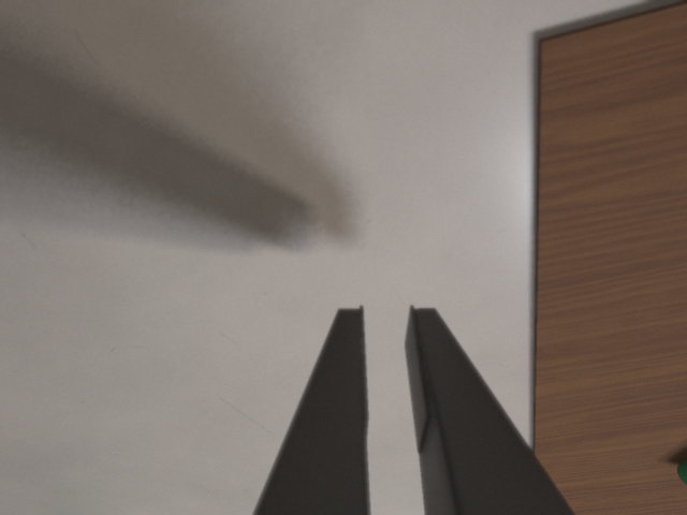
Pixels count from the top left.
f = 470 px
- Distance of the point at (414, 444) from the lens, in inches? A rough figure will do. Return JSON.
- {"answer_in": 7}
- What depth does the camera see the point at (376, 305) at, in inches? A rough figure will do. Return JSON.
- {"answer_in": 5}
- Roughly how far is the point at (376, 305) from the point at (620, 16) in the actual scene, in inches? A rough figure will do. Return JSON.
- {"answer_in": 3}
